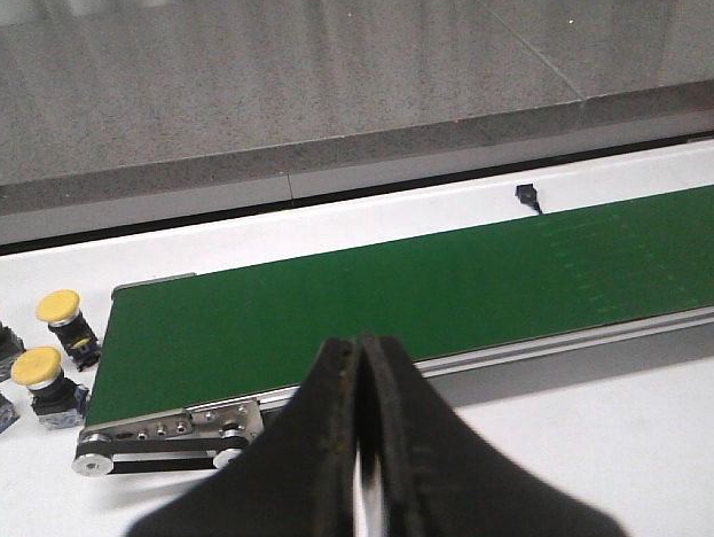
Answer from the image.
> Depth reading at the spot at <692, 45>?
approx. 30.2 inches
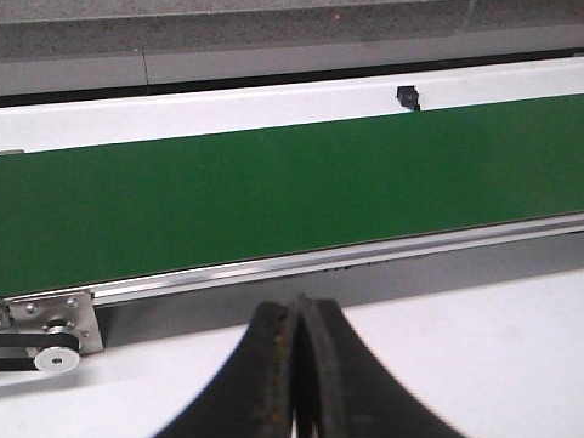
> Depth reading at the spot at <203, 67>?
approx. 26.3 inches
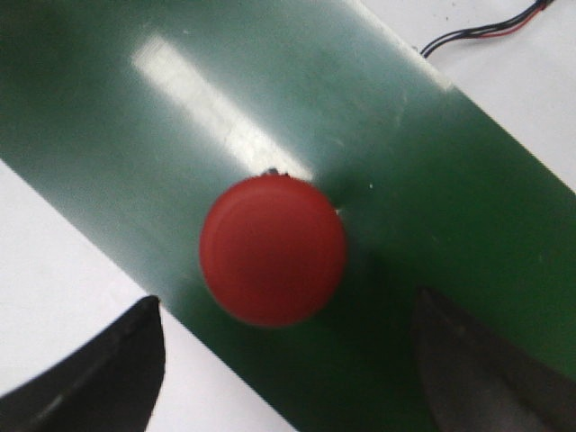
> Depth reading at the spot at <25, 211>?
approx. 10.4 inches
